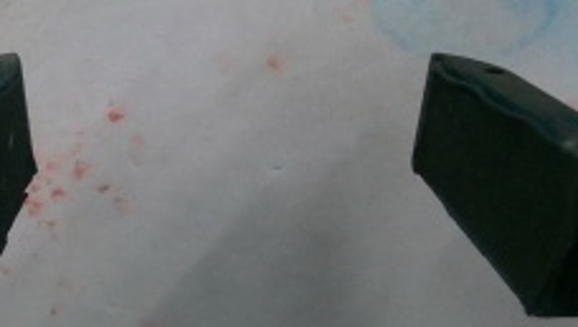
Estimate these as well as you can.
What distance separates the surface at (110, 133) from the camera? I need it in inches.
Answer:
That's 5.7in.
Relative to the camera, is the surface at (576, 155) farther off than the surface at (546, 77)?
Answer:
No
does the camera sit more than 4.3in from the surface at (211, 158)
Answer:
Yes
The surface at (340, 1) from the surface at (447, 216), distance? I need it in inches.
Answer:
2.5in or so.
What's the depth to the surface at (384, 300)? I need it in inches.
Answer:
4.9in from the camera.
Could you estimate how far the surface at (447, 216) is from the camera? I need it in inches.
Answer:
5.1in from the camera.
